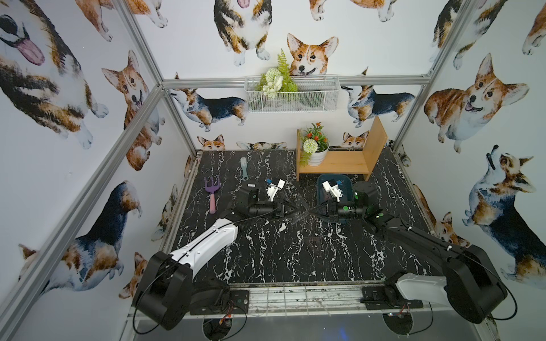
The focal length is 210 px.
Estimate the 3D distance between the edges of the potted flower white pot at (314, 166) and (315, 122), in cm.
21.3
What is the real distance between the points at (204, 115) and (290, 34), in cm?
57.1
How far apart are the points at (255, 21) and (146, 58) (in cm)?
45.3
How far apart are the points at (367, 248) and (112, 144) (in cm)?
99.8
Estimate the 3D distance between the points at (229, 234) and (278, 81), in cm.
56.3
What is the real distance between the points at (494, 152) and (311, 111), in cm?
64.7
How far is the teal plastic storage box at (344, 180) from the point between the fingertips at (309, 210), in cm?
34.4
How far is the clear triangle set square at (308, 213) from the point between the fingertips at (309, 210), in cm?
24.0
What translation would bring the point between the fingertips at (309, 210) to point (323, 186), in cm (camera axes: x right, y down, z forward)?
5.4, -8.0, 2.2
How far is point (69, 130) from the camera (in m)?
0.541
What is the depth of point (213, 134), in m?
1.189
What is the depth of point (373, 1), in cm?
75.1
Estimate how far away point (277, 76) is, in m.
0.799
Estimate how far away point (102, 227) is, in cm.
61.7
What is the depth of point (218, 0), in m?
0.740
